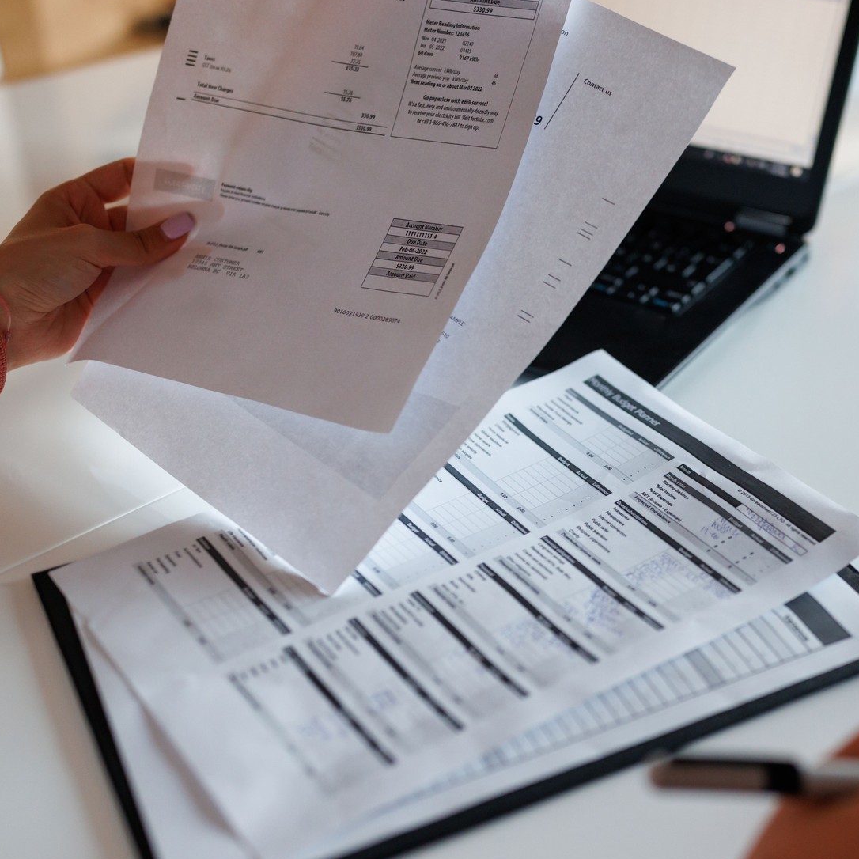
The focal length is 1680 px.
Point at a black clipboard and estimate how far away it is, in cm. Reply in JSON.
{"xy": [433, 828], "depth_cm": 50.7}
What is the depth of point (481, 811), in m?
0.51
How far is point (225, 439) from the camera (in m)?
0.63
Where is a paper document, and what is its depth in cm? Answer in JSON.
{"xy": [511, 766], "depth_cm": 52.6}
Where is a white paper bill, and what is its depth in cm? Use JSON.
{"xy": [455, 603], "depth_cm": 57.9}
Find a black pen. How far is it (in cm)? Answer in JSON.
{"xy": [831, 778], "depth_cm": 45.6}
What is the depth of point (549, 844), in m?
0.51
